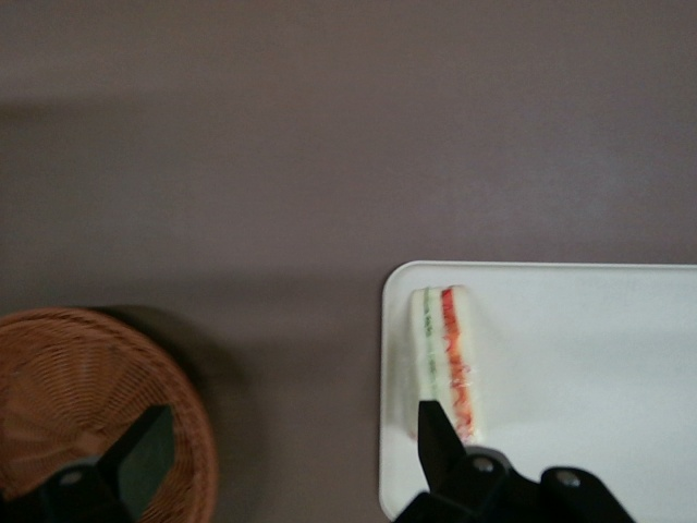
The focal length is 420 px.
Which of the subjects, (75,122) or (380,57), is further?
(75,122)

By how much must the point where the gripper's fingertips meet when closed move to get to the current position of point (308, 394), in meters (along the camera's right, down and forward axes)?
(-0.031, 0.076, 0.263)

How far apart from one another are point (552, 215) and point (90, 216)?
456mm

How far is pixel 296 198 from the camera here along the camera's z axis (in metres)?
0.412

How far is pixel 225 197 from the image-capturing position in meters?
0.418

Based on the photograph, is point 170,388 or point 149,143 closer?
point 170,388

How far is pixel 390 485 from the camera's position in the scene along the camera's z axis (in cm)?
42.4

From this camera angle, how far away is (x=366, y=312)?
415mm

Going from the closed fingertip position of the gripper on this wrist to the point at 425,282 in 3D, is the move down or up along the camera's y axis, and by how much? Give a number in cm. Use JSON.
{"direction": "up", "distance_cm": 3.8}

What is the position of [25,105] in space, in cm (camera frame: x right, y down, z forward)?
(-33.3, -16.6, 42.9)

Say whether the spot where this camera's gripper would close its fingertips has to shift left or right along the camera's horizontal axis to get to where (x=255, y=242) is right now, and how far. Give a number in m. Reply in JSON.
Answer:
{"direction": "left", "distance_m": 0.083}

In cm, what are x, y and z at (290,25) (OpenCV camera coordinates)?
(-5.9, -23.0, 40.0)

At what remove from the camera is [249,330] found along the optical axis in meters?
0.426

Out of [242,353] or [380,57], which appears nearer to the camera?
[380,57]

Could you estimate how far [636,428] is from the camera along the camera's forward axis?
1.300 feet

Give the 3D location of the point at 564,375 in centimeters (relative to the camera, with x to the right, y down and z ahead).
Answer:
(20.2, 10.2, 39.8)

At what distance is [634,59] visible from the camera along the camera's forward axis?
0.375m

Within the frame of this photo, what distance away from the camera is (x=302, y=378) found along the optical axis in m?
0.426

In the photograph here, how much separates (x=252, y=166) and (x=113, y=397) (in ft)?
0.899

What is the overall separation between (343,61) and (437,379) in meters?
0.303

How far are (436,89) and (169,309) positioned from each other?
0.340m

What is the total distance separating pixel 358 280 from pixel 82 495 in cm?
33.0

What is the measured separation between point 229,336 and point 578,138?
38.4 cm

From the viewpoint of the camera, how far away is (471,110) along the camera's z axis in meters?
0.391

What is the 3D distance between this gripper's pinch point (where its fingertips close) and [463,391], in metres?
0.213
